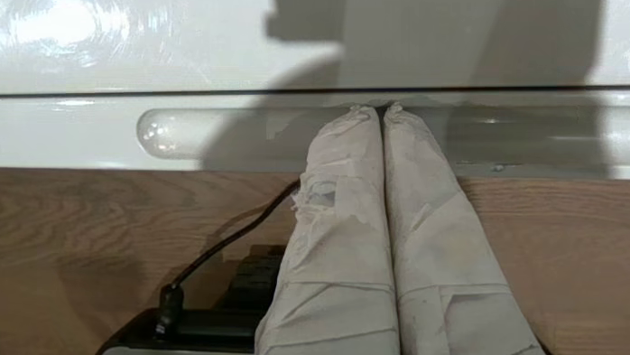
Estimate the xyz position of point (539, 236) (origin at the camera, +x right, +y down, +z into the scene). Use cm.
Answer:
(28.0, 7.3, 72.4)

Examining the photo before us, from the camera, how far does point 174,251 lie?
850 mm

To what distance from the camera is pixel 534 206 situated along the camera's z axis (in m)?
0.71

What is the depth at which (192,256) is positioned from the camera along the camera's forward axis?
0.84 metres

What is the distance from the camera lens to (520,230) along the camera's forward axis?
2.384 ft

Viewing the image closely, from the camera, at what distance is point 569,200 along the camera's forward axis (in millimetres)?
702

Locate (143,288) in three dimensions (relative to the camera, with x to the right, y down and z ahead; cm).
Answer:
(-25.9, 16.8, 89.4)

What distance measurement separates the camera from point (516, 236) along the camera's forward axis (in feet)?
2.40

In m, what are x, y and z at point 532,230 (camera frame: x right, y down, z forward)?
(0.271, 0.066, 0.722)

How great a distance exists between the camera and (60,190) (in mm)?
876

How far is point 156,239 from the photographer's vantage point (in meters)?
0.85

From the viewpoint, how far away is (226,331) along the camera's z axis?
0.69 metres
